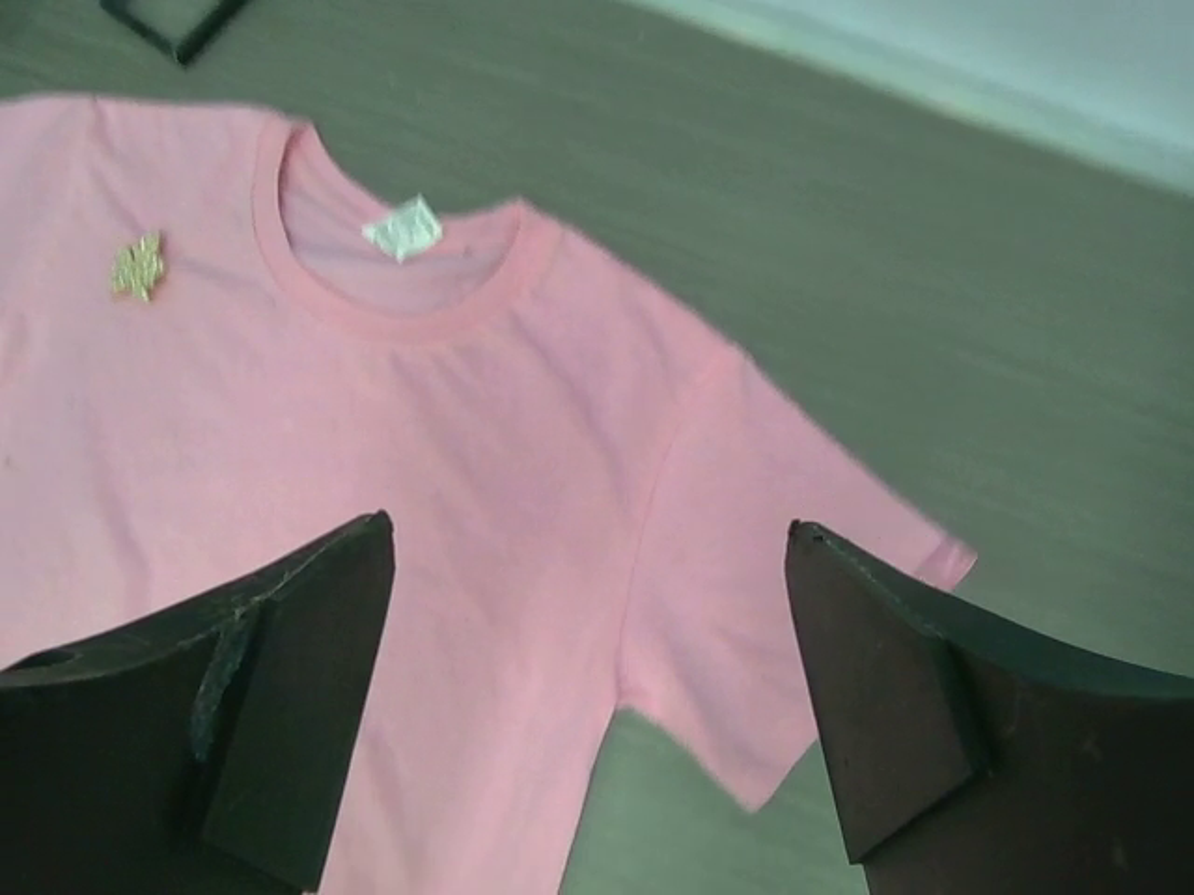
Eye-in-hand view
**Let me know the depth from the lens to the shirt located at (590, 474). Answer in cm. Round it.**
40 cm

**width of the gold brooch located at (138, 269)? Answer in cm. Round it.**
3 cm

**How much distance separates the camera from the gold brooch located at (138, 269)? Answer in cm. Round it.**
43 cm

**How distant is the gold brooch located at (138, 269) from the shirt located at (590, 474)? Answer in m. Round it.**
0.30 m

